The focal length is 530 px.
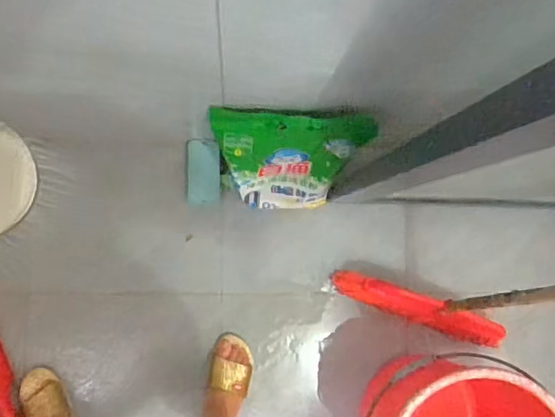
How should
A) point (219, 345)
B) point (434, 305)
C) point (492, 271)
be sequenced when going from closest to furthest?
point (434, 305), point (219, 345), point (492, 271)

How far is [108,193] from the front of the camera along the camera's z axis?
1131 millimetres

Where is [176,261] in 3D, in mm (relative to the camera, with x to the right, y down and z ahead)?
(-222, 116, 1155)

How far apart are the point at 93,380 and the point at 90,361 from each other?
0.138 ft

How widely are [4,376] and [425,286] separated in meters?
0.911

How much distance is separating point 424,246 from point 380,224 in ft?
0.387

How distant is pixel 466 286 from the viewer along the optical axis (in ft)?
4.070

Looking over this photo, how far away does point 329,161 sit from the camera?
3.095 ft

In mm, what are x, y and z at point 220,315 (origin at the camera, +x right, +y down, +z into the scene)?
(-125, 234, 1154)

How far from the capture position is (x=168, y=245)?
115.3cm

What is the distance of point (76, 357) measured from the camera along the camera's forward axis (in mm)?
1143

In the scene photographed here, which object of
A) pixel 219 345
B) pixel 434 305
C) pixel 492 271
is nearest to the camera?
pixel 434 305

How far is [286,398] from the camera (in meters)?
1.159

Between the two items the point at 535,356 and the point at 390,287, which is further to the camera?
the point at 535,356

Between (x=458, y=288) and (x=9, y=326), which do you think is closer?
(x=9, y=326)

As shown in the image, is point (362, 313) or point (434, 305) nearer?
point (434, 305)

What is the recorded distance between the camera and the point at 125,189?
3.714ft

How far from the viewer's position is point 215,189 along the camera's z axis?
1.119 m

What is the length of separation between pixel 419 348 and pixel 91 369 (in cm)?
72.6

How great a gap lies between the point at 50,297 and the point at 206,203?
39.1 centimetres

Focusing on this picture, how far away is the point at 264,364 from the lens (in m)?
1.168

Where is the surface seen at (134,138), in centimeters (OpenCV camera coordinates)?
(-30.0, -14.6, 110.7)

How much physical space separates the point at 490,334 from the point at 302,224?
1.541ft
